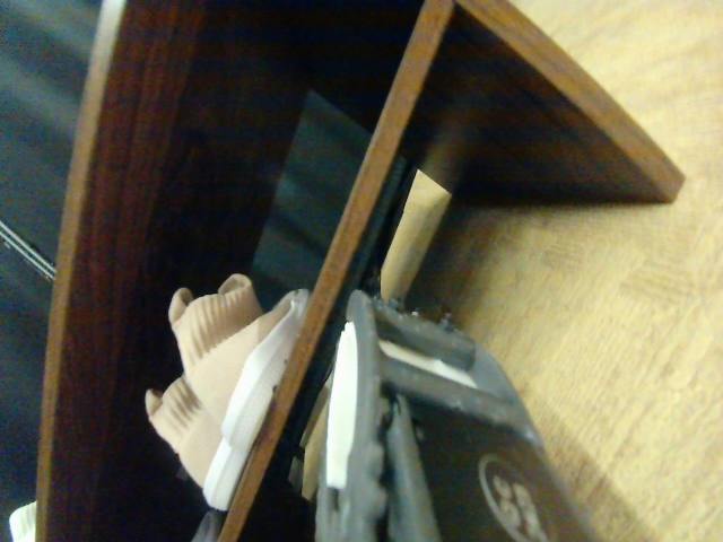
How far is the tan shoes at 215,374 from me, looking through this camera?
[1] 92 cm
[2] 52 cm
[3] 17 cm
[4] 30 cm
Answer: 3
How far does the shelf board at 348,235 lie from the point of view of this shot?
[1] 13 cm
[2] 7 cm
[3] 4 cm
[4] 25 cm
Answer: 1
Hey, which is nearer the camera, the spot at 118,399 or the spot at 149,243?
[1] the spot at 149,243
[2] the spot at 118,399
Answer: 1
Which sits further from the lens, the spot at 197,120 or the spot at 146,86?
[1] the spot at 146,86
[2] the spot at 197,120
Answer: 2
